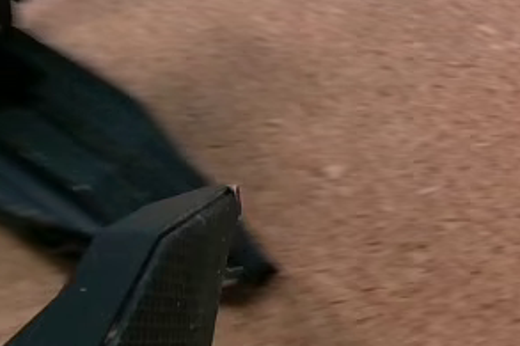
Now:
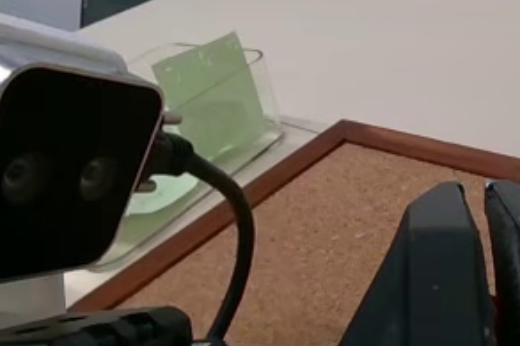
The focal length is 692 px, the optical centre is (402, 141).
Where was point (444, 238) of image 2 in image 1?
on the gripper
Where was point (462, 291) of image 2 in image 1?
on the gripper
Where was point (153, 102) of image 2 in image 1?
moved
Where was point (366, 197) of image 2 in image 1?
out of view
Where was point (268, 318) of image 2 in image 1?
out of view
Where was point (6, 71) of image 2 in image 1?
out of view
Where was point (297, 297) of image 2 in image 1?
out of view
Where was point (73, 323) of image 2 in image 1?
on the gripper
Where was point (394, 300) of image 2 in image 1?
on the gripper
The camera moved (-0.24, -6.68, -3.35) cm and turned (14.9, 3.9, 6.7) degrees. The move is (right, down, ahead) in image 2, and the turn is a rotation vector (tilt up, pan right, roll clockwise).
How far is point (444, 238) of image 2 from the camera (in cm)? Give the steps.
In image 1: it moves with the camera, so can't triangulate
Depth: about 7.5 cm
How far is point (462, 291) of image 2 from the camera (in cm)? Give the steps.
In image 1: it moves with the camera, so can't triangulate
Depth: about 6.8 cm
